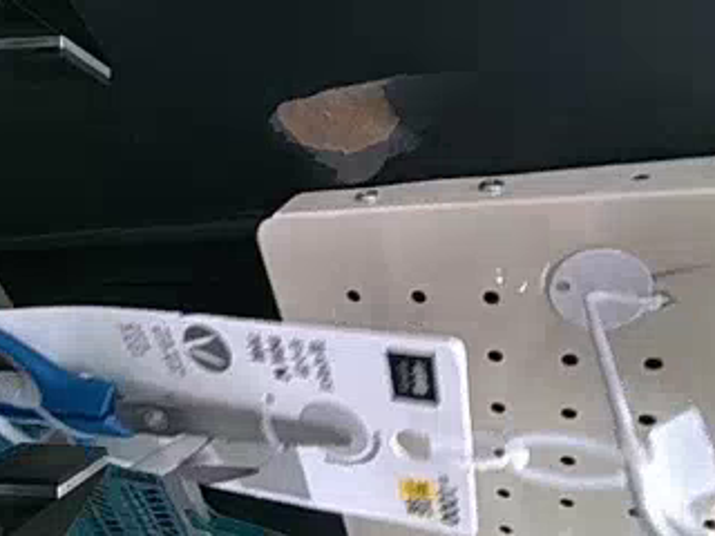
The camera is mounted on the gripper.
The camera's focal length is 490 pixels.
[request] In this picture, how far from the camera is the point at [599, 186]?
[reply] 6.6 inches
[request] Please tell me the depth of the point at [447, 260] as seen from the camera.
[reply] 7.5 inches
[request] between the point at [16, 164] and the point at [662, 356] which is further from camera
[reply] the point at [16, 164]
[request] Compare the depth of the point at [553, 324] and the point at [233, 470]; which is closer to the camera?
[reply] the point at [233, 470]
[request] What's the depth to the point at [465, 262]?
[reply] 7.4 inches
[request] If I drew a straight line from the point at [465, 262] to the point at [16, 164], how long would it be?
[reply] 10.6 inches
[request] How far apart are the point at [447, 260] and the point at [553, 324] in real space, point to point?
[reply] 1.9 inches
